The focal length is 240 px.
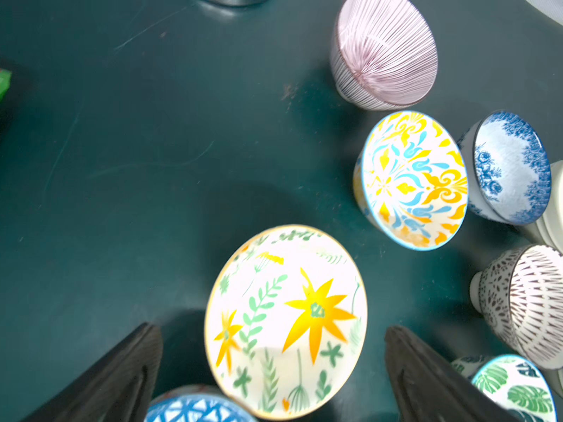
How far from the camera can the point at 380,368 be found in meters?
0.244

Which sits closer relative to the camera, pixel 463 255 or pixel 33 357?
pixel 33 357

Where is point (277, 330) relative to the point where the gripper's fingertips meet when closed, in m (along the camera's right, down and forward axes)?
(-0.001, 0.049, 0.112)

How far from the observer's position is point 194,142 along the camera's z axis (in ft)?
0.690

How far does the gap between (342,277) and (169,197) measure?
15.8cm

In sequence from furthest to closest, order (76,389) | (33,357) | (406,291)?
(406,291) > (33,357) > (76,389)

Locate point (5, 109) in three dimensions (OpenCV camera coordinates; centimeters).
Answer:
(-21.0, -7.2, 17.1)

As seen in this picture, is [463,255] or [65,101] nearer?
[65,101]

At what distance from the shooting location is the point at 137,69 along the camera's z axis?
0.201m

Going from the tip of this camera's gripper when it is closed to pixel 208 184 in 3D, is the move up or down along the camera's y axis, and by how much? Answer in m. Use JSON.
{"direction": "up", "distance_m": 0.071}

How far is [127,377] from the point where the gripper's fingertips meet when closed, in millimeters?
51

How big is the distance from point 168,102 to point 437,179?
26.5 centimetres

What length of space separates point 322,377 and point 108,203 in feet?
0.686

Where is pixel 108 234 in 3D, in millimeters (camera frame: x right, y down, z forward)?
(-138, 18, 184)

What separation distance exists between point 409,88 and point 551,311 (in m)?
0.274

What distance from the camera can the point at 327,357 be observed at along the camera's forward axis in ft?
0.618

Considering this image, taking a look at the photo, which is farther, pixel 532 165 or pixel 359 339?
pixel 532 165

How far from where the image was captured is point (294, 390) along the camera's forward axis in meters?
0.177

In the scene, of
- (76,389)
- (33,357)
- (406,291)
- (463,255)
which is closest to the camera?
(76,389)

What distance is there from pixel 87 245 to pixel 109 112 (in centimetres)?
10.3

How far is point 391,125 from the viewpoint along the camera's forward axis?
21.1 centimetres

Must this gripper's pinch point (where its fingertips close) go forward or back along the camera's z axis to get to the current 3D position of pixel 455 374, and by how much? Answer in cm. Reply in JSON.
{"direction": "back", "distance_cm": 2.7}

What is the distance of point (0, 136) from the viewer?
169mm

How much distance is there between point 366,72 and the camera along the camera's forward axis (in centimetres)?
26.1

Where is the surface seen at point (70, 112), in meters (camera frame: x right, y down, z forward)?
(-0.171, -0.075, 0.183)

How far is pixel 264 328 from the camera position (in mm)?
207

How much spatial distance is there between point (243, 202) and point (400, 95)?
184 mm
